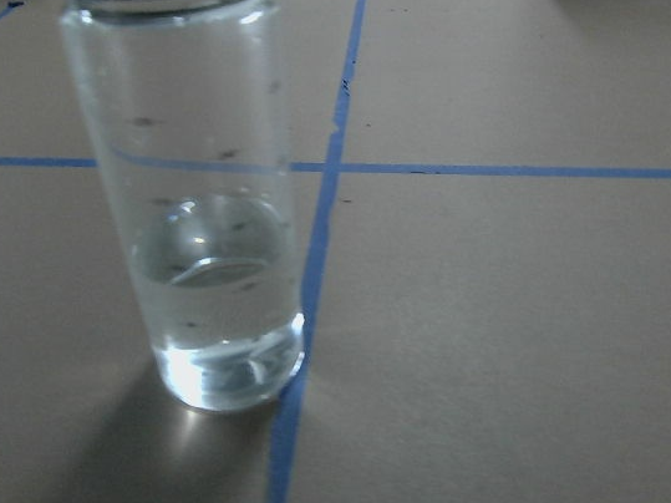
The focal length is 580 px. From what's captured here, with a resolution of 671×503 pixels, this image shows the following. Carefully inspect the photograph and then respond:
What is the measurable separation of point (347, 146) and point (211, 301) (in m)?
0.211

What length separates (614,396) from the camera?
0.226 meters

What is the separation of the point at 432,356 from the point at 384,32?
1.335 feet

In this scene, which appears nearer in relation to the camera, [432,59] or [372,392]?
[372,392]

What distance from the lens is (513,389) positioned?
22.9cm

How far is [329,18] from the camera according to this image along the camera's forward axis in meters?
0.595

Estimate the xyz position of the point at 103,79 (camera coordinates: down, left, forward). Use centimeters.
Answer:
(-4.8, 6.4, 15.7)

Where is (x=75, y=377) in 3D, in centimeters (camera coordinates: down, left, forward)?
(5.2, 10.6, 23.5)

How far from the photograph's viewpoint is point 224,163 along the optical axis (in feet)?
0.575

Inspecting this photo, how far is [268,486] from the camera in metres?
0.199

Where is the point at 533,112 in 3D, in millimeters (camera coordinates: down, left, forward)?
(-100, -143, 416)

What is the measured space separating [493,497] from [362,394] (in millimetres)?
59

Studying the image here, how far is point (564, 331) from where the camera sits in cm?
25.2

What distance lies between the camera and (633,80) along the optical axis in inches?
18.03

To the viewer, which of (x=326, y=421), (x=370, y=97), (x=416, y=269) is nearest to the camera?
(x=326, y=421)

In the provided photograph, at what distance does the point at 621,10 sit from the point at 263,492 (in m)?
0.609

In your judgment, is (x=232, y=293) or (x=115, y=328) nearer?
(x=232, y=293)

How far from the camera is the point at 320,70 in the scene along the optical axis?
1.598 ft

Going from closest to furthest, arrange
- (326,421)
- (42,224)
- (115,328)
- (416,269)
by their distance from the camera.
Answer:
1. (326,421)
2. (115,328)
3. (416,269)
4. (42,224)

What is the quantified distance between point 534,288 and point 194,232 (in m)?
0.166

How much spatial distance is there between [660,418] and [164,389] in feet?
0.621

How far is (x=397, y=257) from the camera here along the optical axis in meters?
0.293

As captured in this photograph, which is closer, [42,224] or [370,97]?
[42,224]
